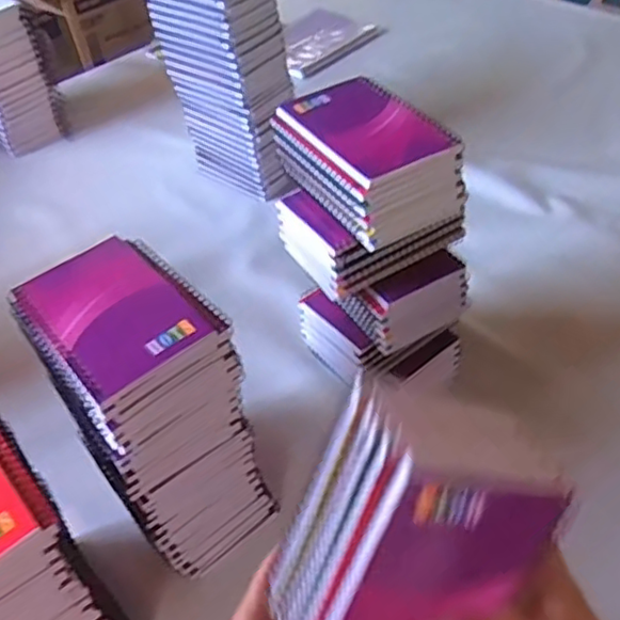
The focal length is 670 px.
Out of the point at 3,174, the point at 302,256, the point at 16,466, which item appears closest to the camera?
the point at 16,466

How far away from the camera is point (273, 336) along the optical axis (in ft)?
2.40

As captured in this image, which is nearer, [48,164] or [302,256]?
[302,256]

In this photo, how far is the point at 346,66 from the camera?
129.1cm

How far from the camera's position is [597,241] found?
794mm

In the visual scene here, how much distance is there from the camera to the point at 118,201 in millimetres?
933

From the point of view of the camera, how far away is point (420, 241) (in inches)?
20.82

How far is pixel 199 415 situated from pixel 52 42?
1451mm

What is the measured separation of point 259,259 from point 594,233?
0.41 m

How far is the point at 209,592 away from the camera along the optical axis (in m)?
0.55

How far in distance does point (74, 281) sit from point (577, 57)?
0.96 metres

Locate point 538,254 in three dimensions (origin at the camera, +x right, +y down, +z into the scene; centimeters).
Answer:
(28.1, -6.8, 80.6)

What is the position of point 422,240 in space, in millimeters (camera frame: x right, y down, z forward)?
(90, -56, 530)

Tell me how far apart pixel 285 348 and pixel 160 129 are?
481 mm

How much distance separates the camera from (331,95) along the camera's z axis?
20.50 inches

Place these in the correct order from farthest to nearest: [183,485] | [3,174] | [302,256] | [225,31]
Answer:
[3,174] → [225,31] → [302,256] → [183,485]

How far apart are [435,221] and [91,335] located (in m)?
0.26

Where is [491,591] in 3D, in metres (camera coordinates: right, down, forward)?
(0.083, 0.129, 0.306)

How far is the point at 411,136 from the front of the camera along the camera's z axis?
1.584 feet

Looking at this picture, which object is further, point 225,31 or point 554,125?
point 554,125

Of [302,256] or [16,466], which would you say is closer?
[16,466]

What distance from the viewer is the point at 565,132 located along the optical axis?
97.1cm

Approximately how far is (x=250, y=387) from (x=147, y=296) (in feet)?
0.95
